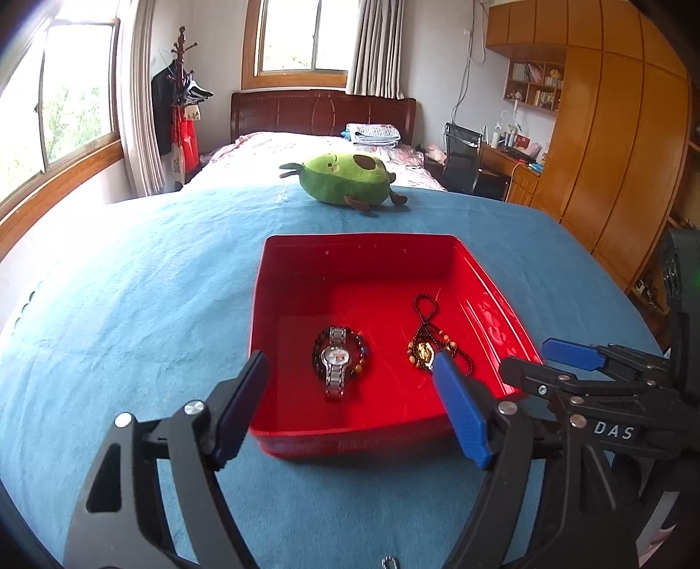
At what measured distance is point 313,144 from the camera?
77.76 inches

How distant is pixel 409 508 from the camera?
0.159 metres

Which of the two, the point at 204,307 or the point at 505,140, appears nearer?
the point at 204,307

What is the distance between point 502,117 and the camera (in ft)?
7.281

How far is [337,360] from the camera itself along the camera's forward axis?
0.828ft

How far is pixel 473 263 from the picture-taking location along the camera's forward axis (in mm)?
310

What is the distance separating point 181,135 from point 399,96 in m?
2.000

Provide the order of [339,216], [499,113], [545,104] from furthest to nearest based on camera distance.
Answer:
[499,113], [545,104], [339,216]

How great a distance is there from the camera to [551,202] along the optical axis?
1.548 m

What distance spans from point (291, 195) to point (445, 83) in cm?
269.3

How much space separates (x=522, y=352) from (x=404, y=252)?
7.74 inches

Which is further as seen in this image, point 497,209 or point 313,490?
point 497,209

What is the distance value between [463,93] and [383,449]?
3.169m

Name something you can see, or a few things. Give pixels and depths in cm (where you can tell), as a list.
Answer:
- bracelet (362, 358)
- blue blanket (131, 306): 27.8 cm
- red tray (359, 249): 33.7 cm

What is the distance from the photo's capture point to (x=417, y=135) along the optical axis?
243.6 centimetres

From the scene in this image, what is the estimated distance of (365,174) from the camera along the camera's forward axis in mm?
479

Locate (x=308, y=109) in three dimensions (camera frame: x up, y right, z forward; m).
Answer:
(1.688, -0.405, 2.122)

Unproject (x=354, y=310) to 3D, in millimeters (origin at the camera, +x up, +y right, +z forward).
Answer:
(-26, 4, 321)
